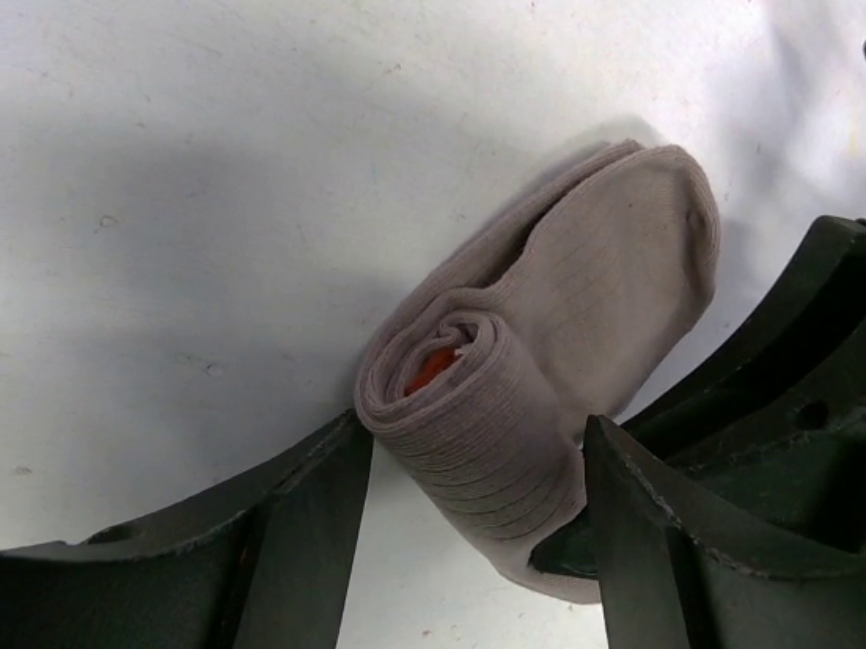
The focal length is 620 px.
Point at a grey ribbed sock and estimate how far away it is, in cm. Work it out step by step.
Location: (568, 300)
Edge pixels: (460, 532), (603, 151)
Size in pixels = √((603 - 460)² + (532 - 151)²) = 407 px
Actual size ≈ 10.8 cm
Distance = focal length · actual size / size in pixels = 620 · 10.8 / 407 = 16.5 cm
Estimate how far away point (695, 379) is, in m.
0.181
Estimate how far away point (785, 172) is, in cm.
23.0
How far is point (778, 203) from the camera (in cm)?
23.5
